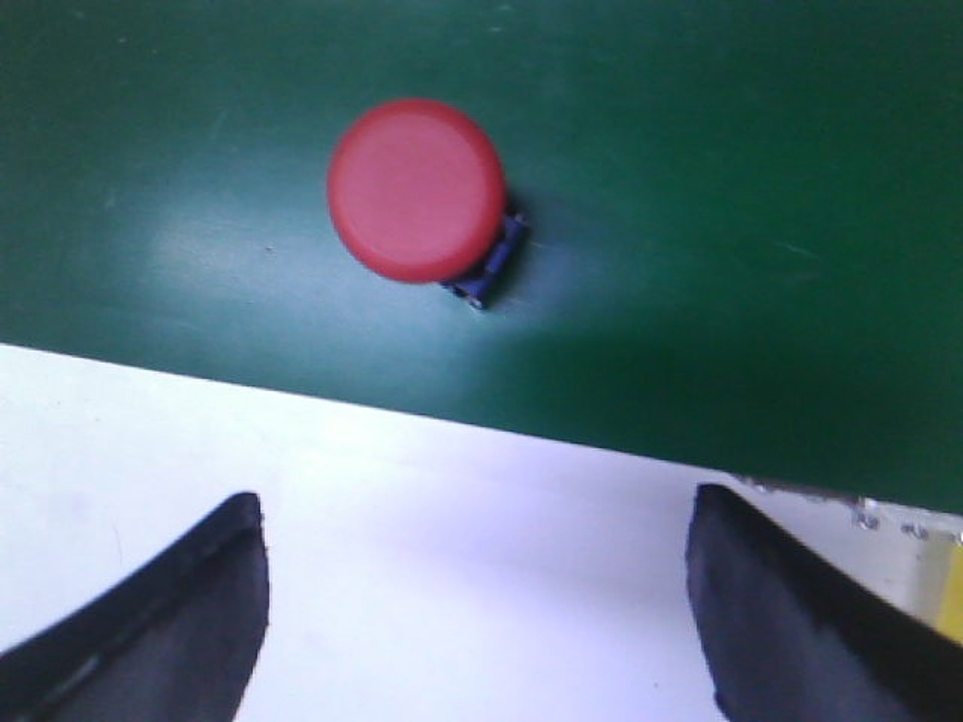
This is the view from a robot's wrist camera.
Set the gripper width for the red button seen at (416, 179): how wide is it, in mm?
36 millimetres
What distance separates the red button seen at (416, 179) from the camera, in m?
0.15 metres
